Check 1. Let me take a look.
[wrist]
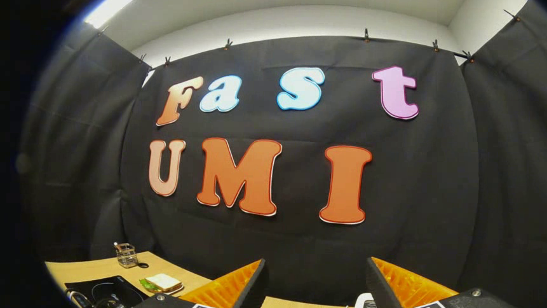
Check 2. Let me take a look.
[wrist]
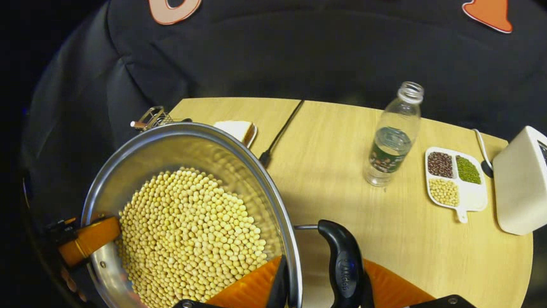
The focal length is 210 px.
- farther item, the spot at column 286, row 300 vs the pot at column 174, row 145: The pot at column 174, row 145.
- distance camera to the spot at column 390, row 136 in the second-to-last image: 0.558 m.
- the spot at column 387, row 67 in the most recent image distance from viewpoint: 0.403 m.
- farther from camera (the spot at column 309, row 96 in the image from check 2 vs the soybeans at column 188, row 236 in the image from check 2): The spot at column 309, row 96 in the image from check 2.
